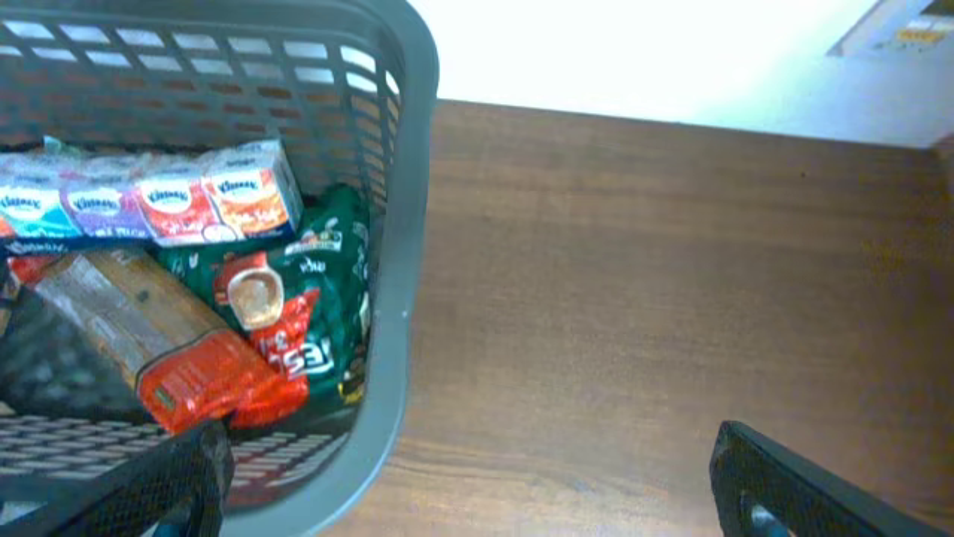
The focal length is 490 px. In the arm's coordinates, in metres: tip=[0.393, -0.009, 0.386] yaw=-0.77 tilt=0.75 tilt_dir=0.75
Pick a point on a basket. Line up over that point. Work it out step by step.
Basket: pixel (167, 75)
Where the gripper would land: (455, 432)
Gap right in the image: about -0.219 m
Gap up in the image: about 0.249 m
Image right, in the arm's axes = (cos(yaw), sin(yaw)) = (cos(-0.77), sin(-0.77)) = (0.718, -0.696)
Image up, in the arm's axes = (-sin(yaw), cos(yaw)) = (0.696, 0.718)
Move = gap right * image right + gap up * image up = -0.219 * (0.718, -0.696) + 0.249 * (0.696, 0.718) = (0.016, 0.331) m
Target = tip + move = (0.393, -0.009) + (0.016, 0.331) = (0.409, 0.322) m
Distance to move = sqrt(0.016^2 + 0.331^2) = 0.331 m
Lined up before the move (within 0.02 m)? 0.331 >= 0.02, so no
